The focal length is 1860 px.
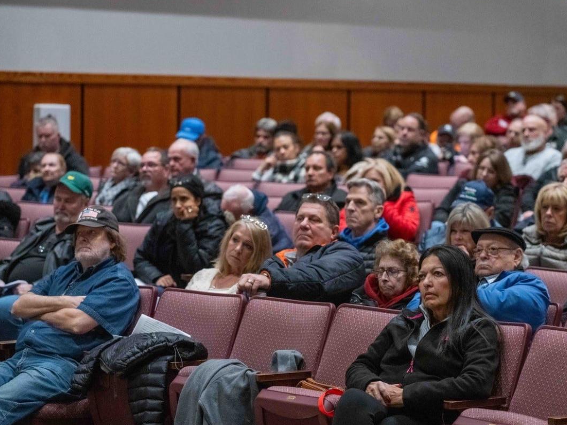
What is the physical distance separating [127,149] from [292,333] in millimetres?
7649

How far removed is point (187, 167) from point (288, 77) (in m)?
9.01

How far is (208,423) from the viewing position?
23.2 feet

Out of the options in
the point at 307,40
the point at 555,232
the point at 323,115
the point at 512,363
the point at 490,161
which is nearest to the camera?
the point at 512,363

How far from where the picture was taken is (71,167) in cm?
1599

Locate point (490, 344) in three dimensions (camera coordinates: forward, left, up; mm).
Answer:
(6616, -738, -470)

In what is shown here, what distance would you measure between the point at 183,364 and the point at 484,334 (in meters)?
1.45

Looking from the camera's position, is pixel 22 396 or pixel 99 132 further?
pixel 99 132

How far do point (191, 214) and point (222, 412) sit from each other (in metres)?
3.69

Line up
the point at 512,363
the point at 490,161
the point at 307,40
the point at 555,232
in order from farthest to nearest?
the point at 307,40
the point at 490,161
the point at 555,232
the point at 512,363

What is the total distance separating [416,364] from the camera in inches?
271

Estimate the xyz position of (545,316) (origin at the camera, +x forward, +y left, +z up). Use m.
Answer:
(7.39, -1.04, -0.41)

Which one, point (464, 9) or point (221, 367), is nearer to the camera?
point (221, 367)

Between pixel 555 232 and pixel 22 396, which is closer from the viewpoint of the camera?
pixel 22 396

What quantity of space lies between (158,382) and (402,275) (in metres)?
1.26

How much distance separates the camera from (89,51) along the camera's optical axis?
796 inches

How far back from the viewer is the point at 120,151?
15.1m

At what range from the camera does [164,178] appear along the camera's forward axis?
43.4ft

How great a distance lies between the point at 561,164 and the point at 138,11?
1007cm

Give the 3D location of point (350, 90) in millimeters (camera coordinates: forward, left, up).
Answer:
(23396, -844, 1540)

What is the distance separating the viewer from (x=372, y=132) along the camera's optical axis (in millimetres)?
23943

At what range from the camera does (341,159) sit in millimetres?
15319

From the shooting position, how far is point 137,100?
2106 centimetres
